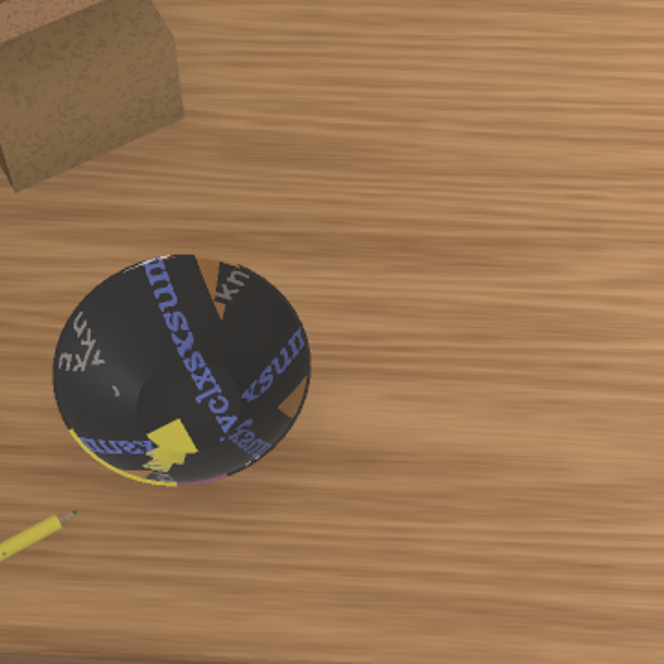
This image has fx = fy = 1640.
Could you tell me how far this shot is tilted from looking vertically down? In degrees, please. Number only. 28
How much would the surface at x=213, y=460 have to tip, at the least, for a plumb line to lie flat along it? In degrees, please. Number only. 40
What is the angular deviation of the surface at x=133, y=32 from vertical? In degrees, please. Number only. 90
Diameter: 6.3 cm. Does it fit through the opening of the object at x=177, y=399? Yep.
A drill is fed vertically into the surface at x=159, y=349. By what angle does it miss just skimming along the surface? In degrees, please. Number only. 41
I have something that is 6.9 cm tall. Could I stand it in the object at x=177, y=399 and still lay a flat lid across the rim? Nope.
